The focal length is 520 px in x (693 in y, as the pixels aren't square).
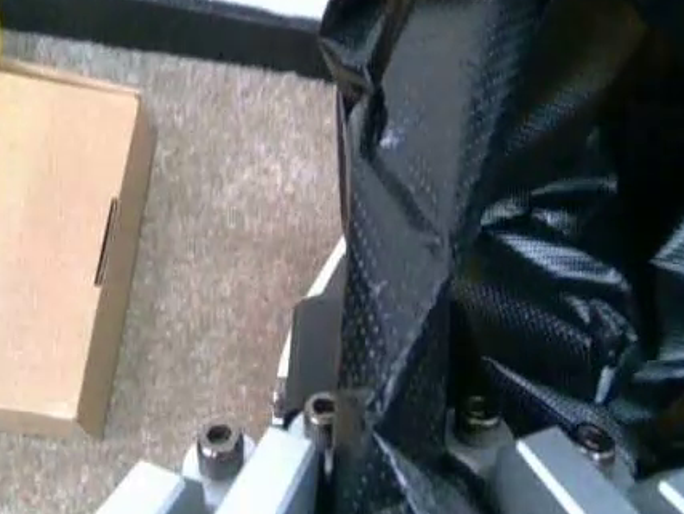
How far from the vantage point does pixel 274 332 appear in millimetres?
401

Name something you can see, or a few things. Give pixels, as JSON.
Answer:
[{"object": "garbage bag", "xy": [487, 220]}]

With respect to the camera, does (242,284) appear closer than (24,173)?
No

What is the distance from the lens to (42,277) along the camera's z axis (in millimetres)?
321

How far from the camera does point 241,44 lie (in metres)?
0.462

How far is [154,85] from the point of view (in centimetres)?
45.7

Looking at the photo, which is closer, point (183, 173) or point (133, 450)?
point (133, 450)

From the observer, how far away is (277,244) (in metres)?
0.429

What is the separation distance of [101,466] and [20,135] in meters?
0.180

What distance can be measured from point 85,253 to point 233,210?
12.8 centimetres

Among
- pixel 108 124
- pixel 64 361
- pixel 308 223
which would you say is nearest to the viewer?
pixel 64 361

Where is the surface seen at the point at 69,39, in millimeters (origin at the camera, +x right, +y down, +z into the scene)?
(-240, -144, 453)

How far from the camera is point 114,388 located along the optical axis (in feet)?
1.183

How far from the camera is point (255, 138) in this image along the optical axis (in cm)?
45.9

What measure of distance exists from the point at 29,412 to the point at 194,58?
0.903ft

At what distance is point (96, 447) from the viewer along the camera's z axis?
343mm

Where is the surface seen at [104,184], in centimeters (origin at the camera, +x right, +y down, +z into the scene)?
(-16.4, -3.7, 35.3)

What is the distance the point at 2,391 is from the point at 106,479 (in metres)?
0.081
